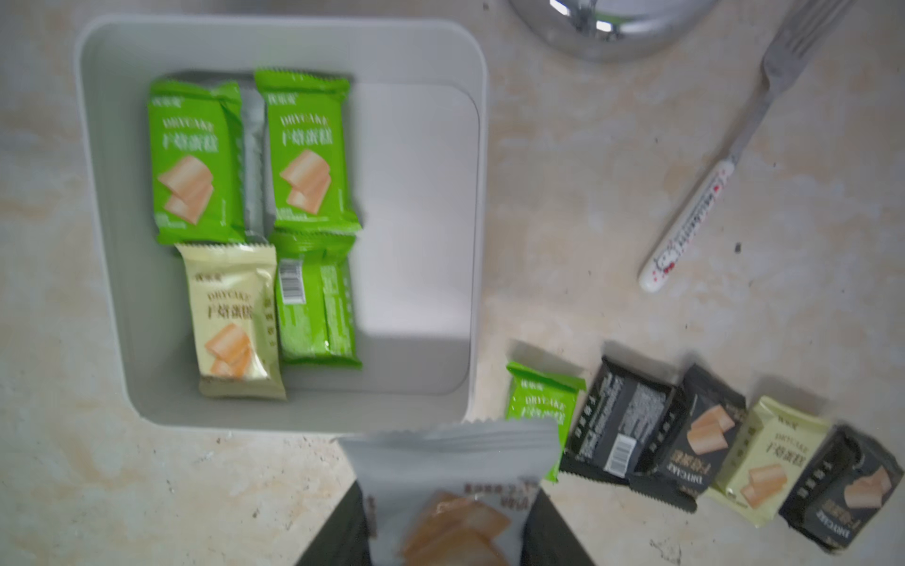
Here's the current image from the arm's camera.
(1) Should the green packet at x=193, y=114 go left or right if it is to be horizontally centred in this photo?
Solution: right
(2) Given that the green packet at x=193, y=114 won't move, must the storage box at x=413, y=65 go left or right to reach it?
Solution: left
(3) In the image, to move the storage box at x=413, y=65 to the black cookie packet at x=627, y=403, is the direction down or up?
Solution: down
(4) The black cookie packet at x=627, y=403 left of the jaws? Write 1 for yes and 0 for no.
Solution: 0
